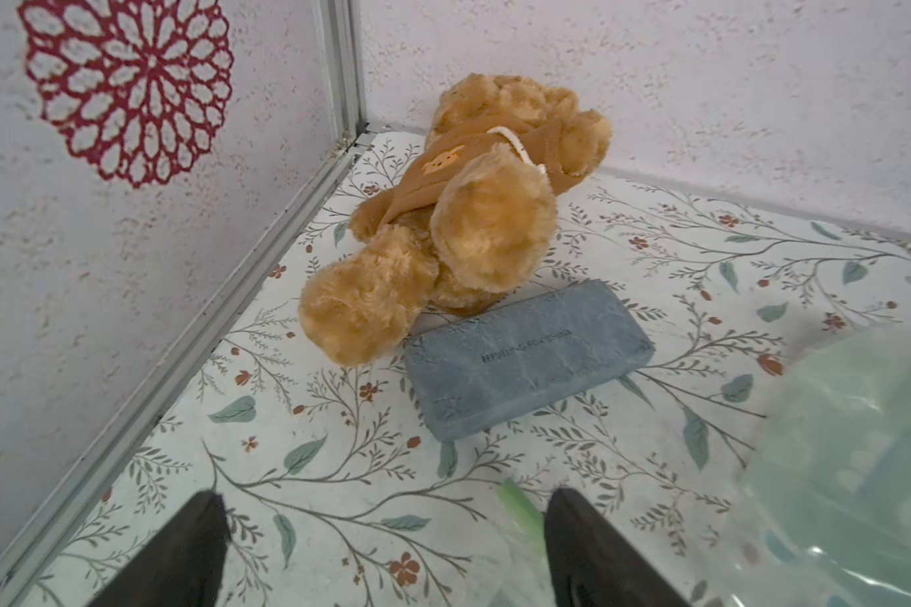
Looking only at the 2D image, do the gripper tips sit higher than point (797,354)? no
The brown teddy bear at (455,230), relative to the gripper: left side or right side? right
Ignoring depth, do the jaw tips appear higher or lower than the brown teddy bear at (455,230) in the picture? lower
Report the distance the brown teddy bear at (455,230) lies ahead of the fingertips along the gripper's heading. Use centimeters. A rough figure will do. roughly 13 cm
